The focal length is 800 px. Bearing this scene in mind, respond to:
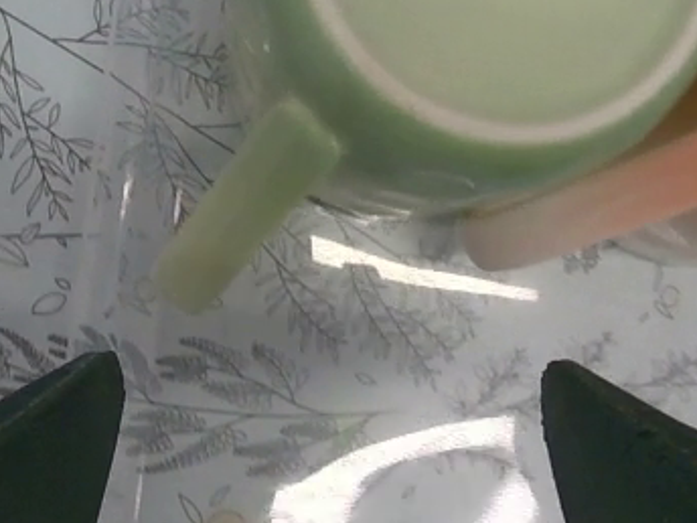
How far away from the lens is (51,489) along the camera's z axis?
114 millimetres

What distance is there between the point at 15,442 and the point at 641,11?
112 mm

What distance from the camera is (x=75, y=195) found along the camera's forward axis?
19.9cm

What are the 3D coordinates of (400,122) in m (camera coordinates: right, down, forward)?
(0.008, -0.021, 0.122)

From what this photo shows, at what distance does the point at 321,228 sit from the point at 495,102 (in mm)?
93

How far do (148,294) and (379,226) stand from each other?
6.3cm

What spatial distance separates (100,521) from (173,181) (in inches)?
3.56

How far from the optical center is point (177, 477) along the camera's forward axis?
8.13 inches

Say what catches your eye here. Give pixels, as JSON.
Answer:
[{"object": "clear tray", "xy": [313, 515]}]

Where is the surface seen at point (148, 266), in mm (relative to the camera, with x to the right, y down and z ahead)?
(-51, 1, 203)

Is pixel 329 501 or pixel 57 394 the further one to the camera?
pixel 329 501

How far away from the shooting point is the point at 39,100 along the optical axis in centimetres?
19.7

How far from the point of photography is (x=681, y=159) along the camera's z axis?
14.7 cm

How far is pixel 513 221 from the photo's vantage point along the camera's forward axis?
0.560 feet

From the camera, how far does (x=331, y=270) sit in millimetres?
211

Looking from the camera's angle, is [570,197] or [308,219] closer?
[570,197]

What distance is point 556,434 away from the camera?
14.2cm

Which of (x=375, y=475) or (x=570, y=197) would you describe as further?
(x=375, y=475)
